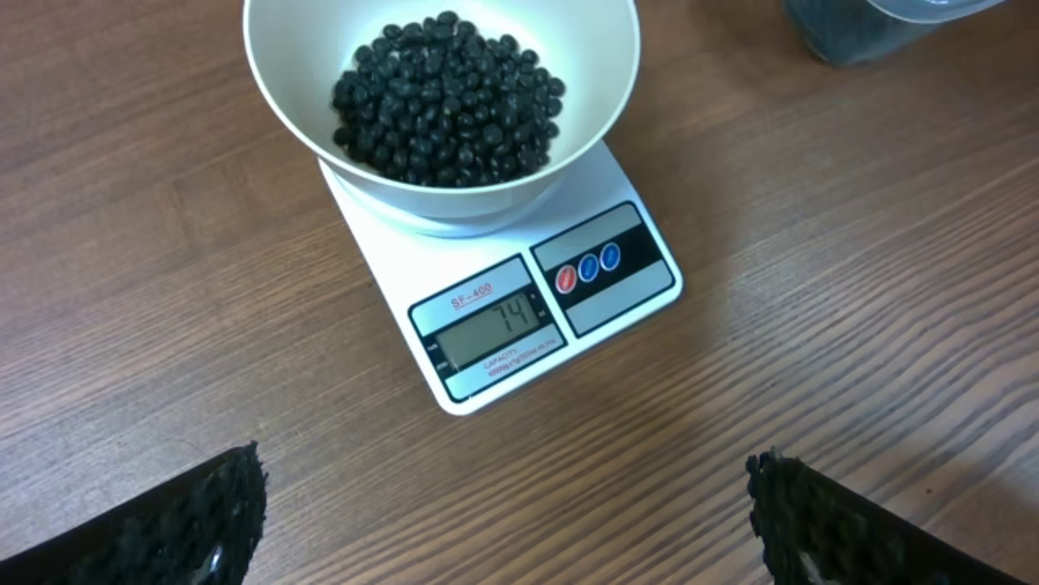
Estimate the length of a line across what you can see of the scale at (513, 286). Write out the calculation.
True size ~ 15.1 cm
Opposite edges: (383, 294), (624, 174)
Size in the image = sqrt((624 - 383)**2 + (294 - 174)**2) = 269 px
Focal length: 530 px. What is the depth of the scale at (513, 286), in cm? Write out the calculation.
Depth = focal length * true size / size in the image = 530 * 15.1 / 269 = 29.8 cm
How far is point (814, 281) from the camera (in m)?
0.326
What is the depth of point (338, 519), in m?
0.259
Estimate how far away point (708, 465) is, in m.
0.288
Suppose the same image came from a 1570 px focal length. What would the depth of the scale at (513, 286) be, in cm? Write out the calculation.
Depth = focal length * true size / size in the image = 1570 * 15.1 / 269 = 88.1 cm
